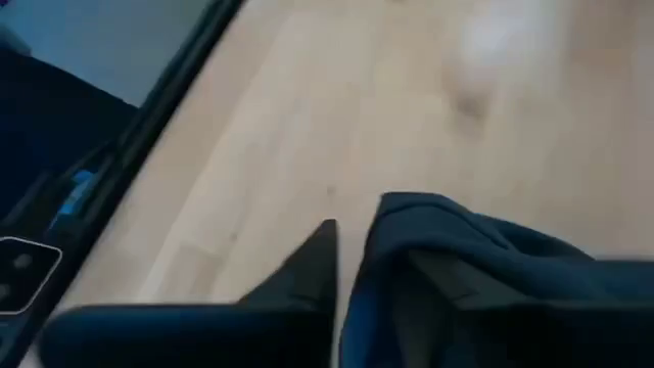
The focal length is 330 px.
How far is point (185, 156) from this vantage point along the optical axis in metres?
0.258

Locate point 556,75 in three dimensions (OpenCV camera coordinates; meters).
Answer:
(0.184, -0.087, 0.261)

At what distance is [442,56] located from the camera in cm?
27.4

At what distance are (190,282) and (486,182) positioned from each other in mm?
218

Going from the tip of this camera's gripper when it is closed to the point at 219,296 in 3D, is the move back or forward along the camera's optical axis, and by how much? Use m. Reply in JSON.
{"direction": "forward", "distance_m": 0.110}

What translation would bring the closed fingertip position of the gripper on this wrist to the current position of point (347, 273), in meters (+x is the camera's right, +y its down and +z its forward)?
(0.005, 0.040, 0.110)

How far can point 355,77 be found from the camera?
0.895ft

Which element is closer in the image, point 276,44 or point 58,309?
point 58,309

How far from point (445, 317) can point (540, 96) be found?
258mm

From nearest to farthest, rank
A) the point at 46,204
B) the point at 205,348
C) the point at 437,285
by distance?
the point at 205,348 < the point at 437,285 < the point at 46,204

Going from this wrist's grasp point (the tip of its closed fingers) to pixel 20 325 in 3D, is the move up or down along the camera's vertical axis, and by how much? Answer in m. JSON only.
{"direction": "down", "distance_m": 0.073}

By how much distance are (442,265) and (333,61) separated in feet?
0.790

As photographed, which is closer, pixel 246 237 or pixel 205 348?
pixel 205 348

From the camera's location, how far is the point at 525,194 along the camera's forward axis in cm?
23.0

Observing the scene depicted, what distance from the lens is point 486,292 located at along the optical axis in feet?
0.200

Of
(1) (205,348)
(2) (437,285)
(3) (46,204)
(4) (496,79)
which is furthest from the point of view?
(4) (496,79)

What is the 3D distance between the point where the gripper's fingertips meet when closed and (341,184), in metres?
0.133

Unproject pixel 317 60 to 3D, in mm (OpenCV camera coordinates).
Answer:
(-7, -105, 281)

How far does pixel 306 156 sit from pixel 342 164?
0.093ft

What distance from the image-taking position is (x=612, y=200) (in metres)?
0.224

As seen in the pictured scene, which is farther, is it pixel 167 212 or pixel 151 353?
pixel 167 212

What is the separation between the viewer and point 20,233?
19.7 centimetres

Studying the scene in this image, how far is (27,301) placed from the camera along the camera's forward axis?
207mm

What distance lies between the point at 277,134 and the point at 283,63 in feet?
0.223

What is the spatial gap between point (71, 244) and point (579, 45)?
0.417 meters

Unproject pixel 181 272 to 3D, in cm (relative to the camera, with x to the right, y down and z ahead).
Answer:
(-9.9, 6.1, 22.7)

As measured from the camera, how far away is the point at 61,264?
0.725ft
